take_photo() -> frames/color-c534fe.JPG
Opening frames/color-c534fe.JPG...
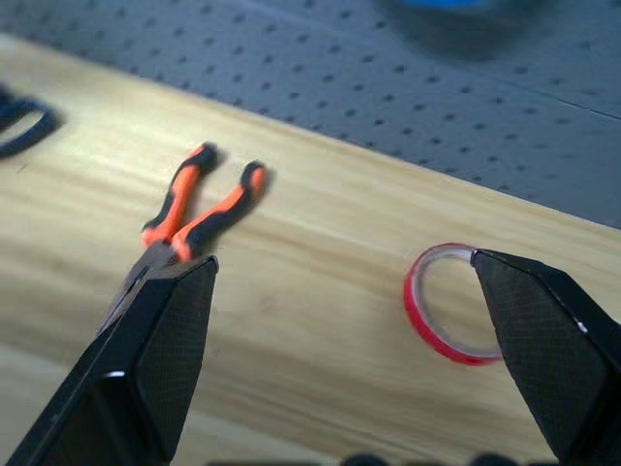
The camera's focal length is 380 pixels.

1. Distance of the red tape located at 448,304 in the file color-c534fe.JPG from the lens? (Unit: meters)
0.261 meters.
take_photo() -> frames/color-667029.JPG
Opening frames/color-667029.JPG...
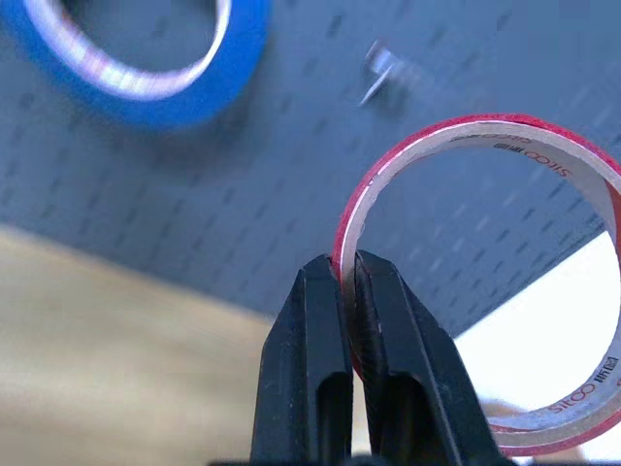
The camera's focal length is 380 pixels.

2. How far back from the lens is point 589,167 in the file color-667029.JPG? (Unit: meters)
0.092 meters.
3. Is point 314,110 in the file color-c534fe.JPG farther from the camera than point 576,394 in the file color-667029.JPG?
Yes.
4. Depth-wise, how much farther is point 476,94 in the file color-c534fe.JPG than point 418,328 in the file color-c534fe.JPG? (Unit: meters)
0.036 meters.
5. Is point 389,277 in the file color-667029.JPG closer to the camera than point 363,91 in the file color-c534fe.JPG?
Yes.
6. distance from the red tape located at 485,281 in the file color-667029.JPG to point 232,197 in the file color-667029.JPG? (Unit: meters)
0.242 meters.
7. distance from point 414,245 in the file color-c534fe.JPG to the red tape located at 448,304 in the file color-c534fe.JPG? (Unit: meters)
0.050 meters.
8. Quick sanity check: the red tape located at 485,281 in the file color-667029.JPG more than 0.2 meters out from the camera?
Yes.
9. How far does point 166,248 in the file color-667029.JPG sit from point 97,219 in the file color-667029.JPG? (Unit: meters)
0.054 meters.
